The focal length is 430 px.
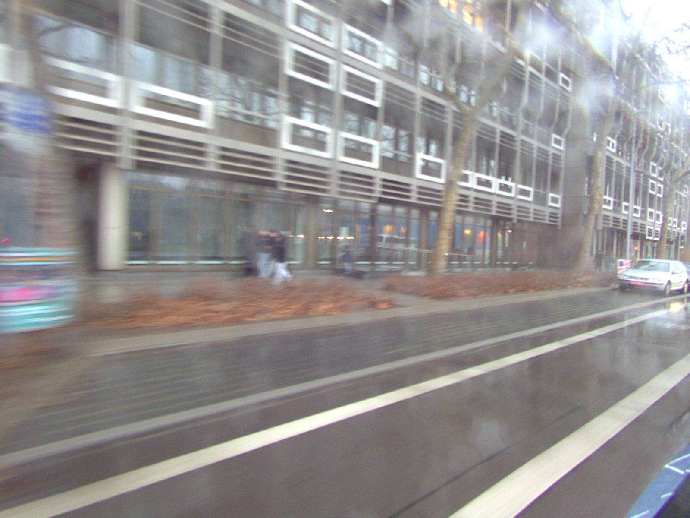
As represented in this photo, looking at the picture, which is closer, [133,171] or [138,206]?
[133,171]

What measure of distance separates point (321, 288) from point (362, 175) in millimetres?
8598

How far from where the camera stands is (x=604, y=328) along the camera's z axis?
9.04 meters

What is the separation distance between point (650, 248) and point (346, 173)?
123ft

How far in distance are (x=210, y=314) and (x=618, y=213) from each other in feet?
111

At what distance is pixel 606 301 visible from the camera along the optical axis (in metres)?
13.7

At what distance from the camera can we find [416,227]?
22.6 metres

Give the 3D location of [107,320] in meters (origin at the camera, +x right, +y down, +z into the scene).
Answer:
(-3.60, 0.89, 6.41)

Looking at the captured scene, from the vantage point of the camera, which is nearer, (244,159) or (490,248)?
(244,159)

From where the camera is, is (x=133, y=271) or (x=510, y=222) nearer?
(x=133, y=271)

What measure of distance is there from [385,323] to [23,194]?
16783 millimetres

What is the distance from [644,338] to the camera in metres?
8.11

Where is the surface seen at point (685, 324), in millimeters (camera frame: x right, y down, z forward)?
(7702, 1421, 9895)

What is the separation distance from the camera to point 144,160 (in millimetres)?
12640

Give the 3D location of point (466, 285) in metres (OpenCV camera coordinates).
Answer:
(3.60, 0.75, 12.80)

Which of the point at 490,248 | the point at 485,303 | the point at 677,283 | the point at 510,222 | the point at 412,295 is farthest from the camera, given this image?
the point at 510,222

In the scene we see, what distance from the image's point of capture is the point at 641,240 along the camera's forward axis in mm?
39187

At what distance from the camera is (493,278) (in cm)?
1496

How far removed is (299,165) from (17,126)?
11.0m

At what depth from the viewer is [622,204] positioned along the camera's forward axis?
35902mm

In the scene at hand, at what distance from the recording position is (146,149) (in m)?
11.8

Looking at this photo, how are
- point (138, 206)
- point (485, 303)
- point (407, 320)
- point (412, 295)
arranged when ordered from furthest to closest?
point (138, 206) > point (412, 295) > point (485, 303) > point (407, 320)

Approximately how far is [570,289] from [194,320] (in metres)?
14.0
